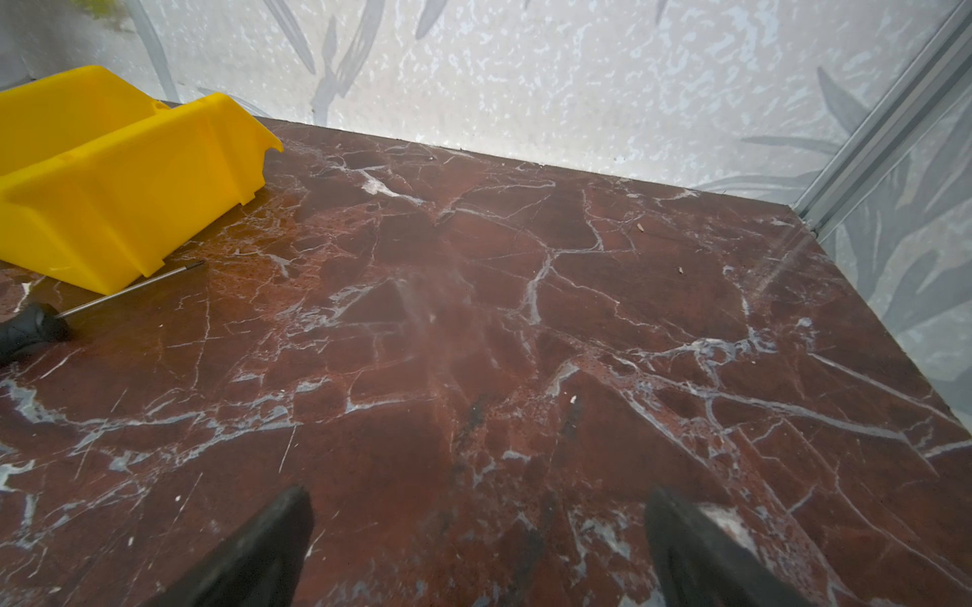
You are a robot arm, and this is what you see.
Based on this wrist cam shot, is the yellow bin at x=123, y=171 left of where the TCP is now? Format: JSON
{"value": true}
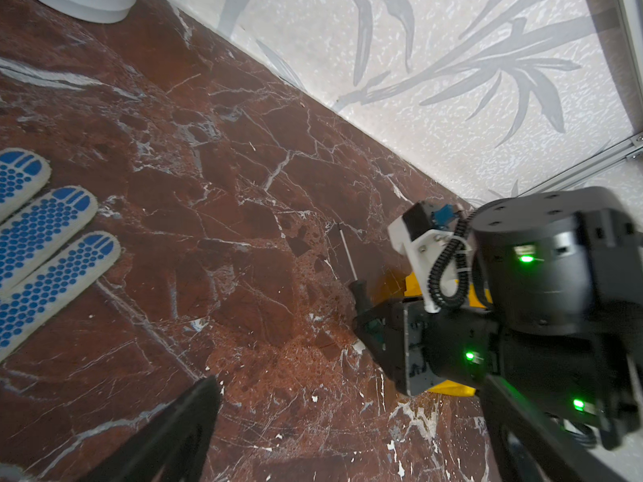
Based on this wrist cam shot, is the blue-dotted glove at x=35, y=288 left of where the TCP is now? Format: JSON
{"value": true}
